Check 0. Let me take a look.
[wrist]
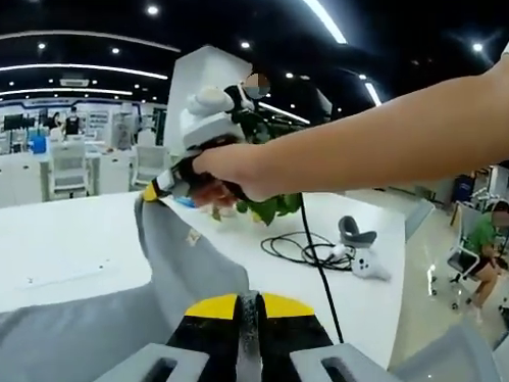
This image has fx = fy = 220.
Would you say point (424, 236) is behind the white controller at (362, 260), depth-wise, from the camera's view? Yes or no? Yes
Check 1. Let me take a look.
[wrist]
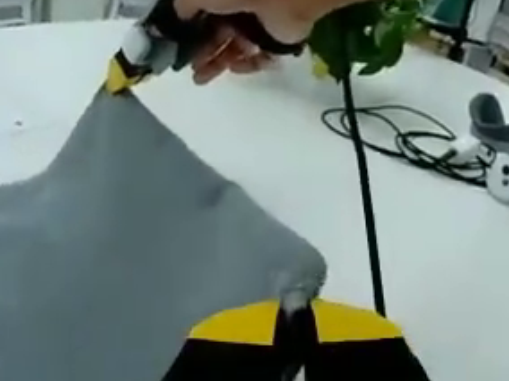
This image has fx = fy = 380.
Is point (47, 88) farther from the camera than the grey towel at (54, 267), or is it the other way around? Point (47, 88) is further away.
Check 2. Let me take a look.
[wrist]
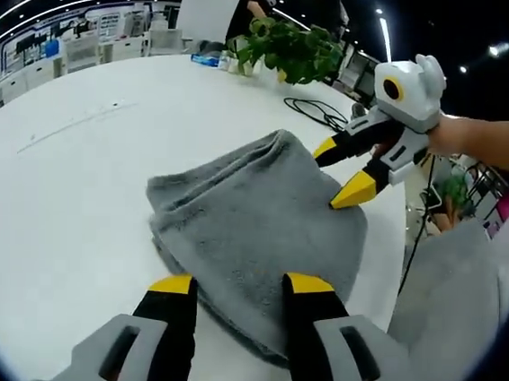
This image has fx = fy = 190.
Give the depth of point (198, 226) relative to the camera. Depth: 5.4 in.
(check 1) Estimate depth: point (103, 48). Somewhere near 29.9 in.
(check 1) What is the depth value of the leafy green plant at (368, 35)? 23.1 in from the camera.
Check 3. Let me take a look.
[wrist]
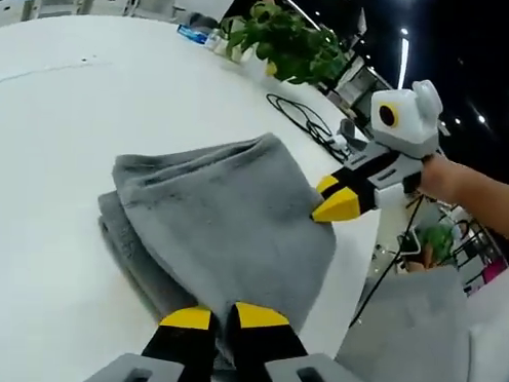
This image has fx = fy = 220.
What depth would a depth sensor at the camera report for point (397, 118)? It's roughly 7.1 in from the lens.
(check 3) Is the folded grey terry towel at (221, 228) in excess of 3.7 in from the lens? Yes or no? Yes
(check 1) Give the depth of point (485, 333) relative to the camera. It's 11.1 in away.
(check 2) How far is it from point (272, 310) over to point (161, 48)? Roughly 115.2 in in a straight line.
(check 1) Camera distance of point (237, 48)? That's 11.6 in.
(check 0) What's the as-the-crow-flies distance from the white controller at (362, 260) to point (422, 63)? Roughly 165.2 in.
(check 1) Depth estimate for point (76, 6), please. Depth: 86.7 in.
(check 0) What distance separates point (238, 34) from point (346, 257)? Around 138.2 in.
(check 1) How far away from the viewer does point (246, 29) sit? That's 10.6 in.
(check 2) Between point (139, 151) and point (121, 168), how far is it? It comes to 1.6 in.
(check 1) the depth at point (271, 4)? Close to 8.7 in.
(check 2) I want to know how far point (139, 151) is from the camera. The depth is 9.1 in.
